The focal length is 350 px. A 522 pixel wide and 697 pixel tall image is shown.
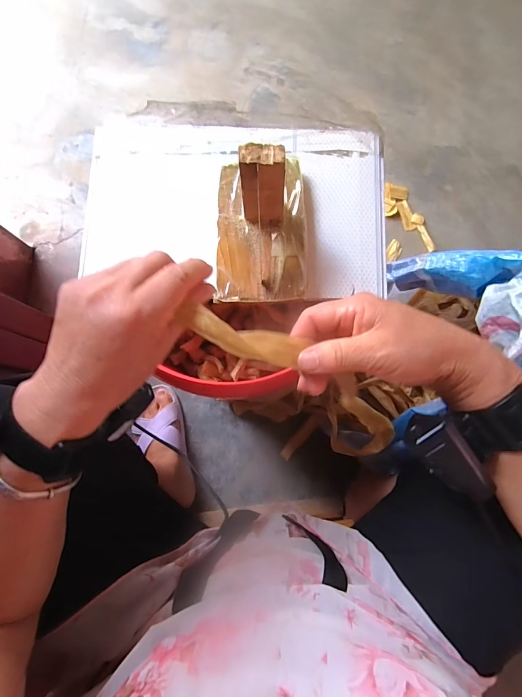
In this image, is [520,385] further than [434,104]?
No

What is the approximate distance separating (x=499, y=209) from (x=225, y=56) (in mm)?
744

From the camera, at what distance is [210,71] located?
86.0cm

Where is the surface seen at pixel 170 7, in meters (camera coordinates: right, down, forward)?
(-0.231, -0.870, 0.895)

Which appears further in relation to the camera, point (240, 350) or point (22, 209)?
point (22, 209)

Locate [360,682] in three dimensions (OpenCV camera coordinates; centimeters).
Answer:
(6.0, 20.1, 21.2)

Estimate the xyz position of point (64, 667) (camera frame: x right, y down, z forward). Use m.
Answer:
(-0.178, 0.288, 0.318)

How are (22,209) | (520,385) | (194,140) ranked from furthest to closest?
(22,209)
(194,140)
(520,385)

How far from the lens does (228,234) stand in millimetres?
347

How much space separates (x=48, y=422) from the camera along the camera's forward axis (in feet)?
0.697

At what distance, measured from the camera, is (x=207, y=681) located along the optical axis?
217 mm

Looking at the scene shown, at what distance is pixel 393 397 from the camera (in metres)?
0.657

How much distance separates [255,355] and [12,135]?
94.1cm

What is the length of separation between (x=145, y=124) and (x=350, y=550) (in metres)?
0.524

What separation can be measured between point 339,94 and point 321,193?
65.4cm

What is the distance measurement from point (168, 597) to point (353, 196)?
441mm

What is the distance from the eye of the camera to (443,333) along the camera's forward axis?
23.1cm

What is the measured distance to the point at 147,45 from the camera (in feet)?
2.876

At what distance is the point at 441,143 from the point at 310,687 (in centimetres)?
99.1

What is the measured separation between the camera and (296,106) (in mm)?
835

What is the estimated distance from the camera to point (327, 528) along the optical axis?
0.428 metres

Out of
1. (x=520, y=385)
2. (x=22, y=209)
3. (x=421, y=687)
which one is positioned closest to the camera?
(x=421, y=687)

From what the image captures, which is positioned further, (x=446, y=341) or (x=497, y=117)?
(x=497, y=117)
